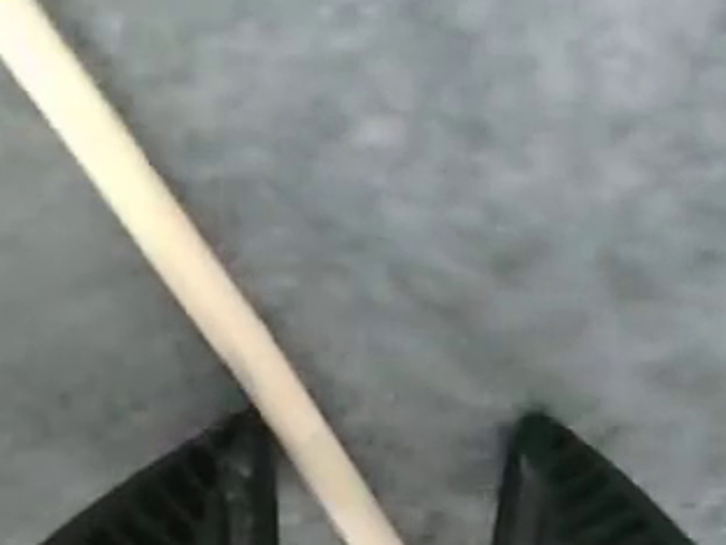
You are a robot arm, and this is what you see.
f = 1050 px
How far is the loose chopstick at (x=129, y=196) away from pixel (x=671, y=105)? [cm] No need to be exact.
6 centimeters.
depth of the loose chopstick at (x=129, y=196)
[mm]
113 millimeters.
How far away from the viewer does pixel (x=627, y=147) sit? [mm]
122 millimeters.
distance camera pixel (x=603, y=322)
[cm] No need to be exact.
13 centimeters.
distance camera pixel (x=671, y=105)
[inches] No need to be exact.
5 inches.
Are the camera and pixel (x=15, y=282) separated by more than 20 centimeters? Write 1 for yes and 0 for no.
0
